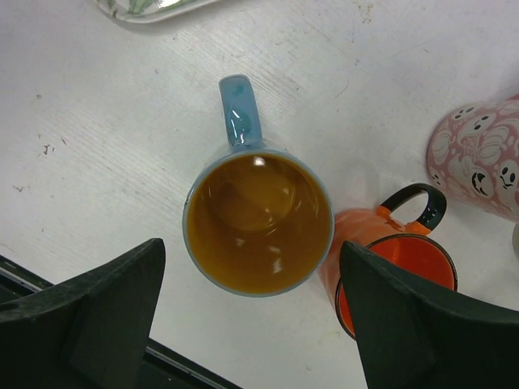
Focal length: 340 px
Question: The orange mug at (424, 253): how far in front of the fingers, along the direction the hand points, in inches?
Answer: Around 2.1 inches

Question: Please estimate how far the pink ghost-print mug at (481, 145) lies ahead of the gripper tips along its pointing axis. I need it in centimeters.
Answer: Around 9.5 centimeters

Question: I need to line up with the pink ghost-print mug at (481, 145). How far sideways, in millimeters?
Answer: Right by 155 millimeters

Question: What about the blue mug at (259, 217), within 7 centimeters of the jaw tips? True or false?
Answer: False

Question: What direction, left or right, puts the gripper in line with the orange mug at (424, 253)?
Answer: Right

